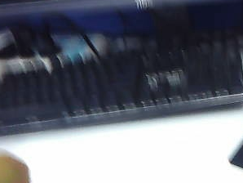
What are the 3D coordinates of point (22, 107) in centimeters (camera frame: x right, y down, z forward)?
(-13.8, 2.3, 55.7)

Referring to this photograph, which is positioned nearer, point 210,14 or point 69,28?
point 210,14

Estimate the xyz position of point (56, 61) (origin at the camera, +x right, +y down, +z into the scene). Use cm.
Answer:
(-10.4, -4.8, 62.7)

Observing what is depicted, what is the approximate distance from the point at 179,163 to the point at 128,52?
0.215 meters

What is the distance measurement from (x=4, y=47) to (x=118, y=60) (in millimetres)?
230

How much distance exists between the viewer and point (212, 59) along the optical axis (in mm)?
506

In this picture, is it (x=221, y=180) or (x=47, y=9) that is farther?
(x=47, y=9)

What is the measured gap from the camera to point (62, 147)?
0.522 meters

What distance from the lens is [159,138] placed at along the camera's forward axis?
1.576 feet

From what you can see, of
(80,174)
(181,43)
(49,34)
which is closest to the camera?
(80,174)

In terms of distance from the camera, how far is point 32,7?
1.872ft

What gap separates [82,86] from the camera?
0.551 metres

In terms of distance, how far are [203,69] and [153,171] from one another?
15.8cm

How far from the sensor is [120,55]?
1.913 ft

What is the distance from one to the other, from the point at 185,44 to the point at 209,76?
8.5 cm

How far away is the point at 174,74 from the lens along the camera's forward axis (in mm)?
516

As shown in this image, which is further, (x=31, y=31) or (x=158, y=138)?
(x=31, y=31)

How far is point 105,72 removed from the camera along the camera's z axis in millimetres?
559

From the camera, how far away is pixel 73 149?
0.512 m

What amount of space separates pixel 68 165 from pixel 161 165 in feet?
0.408

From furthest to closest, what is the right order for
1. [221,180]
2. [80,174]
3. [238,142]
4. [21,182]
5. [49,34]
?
[49,34] → [80,174] → [238,142] → [221,180] → [21,182]

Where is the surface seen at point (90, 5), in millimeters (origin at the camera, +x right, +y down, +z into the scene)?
(-43, -120, 534)

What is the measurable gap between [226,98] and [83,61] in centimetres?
24.6
